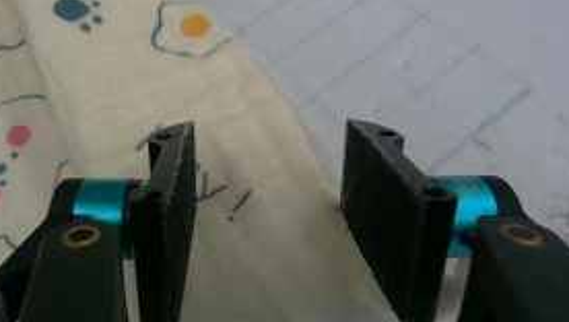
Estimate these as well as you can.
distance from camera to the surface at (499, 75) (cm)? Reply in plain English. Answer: I'd say 14.0 centimeters.
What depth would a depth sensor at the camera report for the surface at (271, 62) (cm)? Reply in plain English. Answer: Approximately 14.9 centimeters.
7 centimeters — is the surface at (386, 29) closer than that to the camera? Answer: No.
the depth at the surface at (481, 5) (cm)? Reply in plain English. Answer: Depth: 15.2 centimeters.
